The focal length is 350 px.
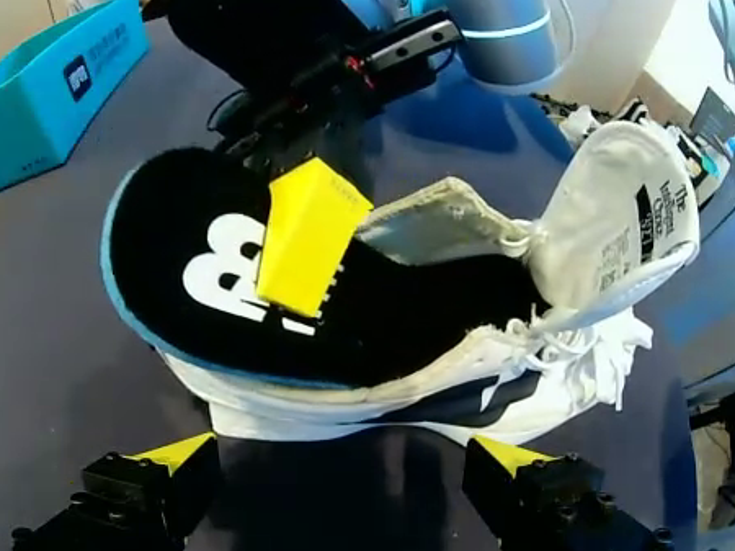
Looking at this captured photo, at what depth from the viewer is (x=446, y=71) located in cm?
45.2

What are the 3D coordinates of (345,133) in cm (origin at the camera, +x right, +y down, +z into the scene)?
(-0.6, -4.5, 10.3)

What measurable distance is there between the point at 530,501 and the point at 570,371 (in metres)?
0.12

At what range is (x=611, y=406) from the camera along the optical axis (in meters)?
0.21

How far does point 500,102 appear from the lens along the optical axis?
0.42 m

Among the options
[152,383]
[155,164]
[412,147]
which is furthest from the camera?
[412,147]

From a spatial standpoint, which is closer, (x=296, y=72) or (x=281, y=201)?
(x=281, y=201)

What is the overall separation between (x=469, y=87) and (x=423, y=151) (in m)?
0.21

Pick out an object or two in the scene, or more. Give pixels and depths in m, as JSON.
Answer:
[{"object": "tongue", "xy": [628, 218], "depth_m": 0.095}]

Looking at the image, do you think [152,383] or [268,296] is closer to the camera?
[268,296]

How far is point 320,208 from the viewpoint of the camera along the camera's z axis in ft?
0.30

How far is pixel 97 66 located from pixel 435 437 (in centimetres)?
58.6

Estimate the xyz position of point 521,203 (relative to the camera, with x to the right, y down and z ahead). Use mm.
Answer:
(149, -72, 306)

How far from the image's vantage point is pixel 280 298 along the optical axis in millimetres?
88

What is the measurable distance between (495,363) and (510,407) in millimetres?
64

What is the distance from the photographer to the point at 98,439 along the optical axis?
152 mm

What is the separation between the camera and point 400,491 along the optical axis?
0.551ft

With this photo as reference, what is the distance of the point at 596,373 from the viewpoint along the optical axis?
0.15 m
